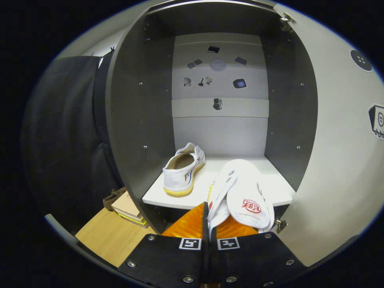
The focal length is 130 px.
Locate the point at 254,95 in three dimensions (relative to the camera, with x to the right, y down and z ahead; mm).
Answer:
(208, -197, 384)

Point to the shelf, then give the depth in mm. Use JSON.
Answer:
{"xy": [277, 188], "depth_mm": 242}

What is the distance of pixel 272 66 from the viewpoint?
29.0cm

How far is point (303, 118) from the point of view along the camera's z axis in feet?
0.62

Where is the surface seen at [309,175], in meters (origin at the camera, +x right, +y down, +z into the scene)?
(0.196, 0.061, 0.150)

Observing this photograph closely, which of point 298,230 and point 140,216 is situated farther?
point 140,216

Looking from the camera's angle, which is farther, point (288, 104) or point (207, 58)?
point (207, 58)

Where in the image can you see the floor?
[108,236]

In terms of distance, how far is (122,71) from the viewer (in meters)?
0.18

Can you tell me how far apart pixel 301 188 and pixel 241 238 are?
20.3 centimetres

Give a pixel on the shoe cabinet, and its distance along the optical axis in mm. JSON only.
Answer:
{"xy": [140, 120], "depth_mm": 270}

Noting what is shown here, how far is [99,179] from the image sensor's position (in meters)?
0.79

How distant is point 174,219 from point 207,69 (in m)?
0.61

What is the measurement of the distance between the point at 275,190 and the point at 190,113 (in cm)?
37.1

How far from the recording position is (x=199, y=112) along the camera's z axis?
0.43 metres

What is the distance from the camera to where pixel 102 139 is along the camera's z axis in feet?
2.62

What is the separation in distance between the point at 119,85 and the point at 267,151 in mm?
483

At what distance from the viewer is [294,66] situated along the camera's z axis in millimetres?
172

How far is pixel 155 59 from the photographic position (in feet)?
0.93

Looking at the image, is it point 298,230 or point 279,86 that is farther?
point 279,86
